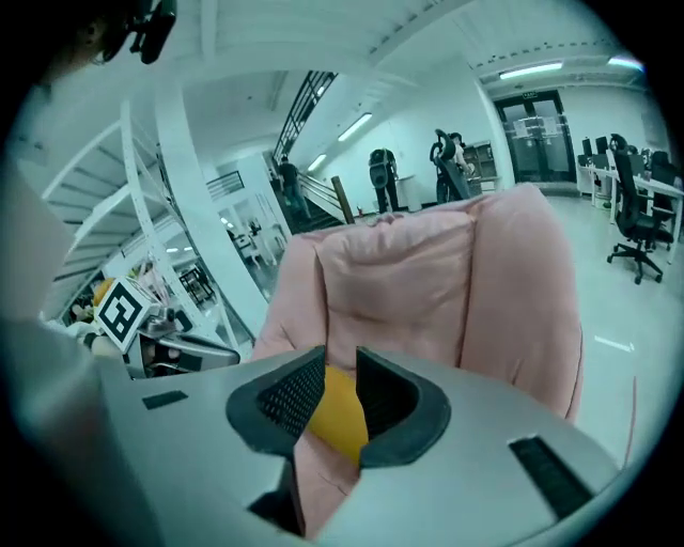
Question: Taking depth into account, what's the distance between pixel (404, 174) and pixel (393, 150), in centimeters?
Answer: 59.4 centimeters.

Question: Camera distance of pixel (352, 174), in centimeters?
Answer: 413.4 centimeters.

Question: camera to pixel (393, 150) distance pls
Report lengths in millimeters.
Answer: 2935 millimeters.

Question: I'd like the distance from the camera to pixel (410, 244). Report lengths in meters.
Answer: 0.274 meters.

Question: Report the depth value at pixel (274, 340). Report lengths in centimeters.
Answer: 39.9 centimeters.

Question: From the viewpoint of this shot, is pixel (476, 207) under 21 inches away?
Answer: Yes.

